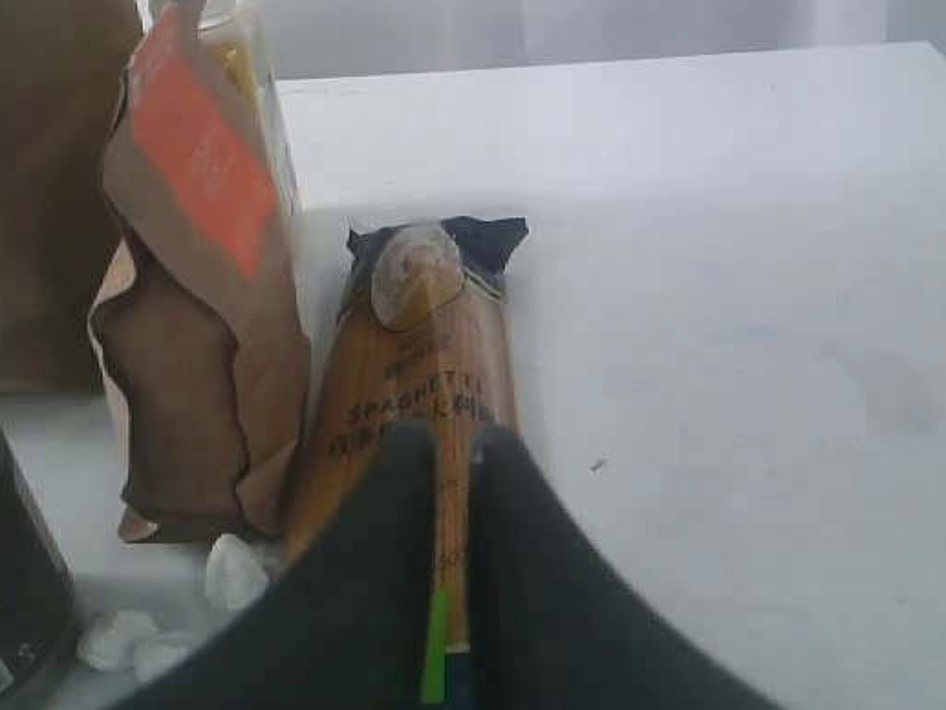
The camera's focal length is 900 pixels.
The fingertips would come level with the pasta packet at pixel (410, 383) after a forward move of 8 in.
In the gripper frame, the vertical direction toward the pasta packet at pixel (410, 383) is down.
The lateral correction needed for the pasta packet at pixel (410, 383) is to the left.
